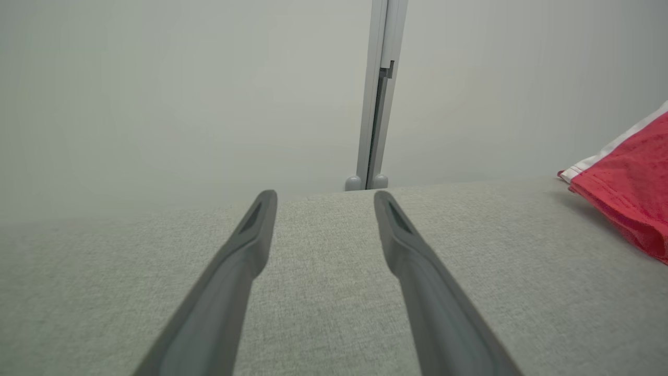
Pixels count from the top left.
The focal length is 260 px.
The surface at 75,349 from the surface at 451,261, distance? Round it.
26 centimetres
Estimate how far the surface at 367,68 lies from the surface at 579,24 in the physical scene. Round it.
52 centimetres
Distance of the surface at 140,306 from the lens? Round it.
17 centimetres
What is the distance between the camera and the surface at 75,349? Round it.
14 centimetres
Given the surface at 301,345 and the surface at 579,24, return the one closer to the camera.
the surface at 301,345
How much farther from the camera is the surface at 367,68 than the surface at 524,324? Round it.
37 centimetres
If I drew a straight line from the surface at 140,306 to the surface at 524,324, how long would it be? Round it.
25 centimetres
